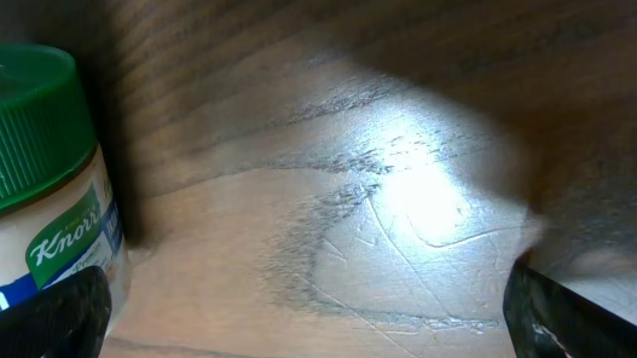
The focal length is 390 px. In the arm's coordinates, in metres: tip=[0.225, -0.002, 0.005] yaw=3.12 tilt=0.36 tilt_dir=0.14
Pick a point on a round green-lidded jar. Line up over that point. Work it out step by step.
Round green-lidded jar: pixel (19, 223)
Where the gripper would land: (328, 248)
Gap right in the picture ≈ -0.059 m
Gap up in the picture ≈ 0.023 m
Picture right, in the arm's axes = (cos(yaw), sin(yaw)) = (cos(3.12), sin(3.12)) = (-1.000, 0.022)
Picture up, in the arm's axes = (-sin(yaw), cos(yaw)) = (-0.022, -1.000)
Move = gap right · picture right + gap up · picture up = -0.059 · (-1.000, 0.022) + 0.023 · (-0.022, -1.000) = (0.058, -0.024) m
New position = tip + move = (0.225, -0.002) + (0.058, -0.024) = (0.283, -0.026) m
Length of the move = √(0.058² + (-0.024)²) = 0.063 m
Lined up before the move (within 0.02 m)? 0.063 ≥ 0.02, so no
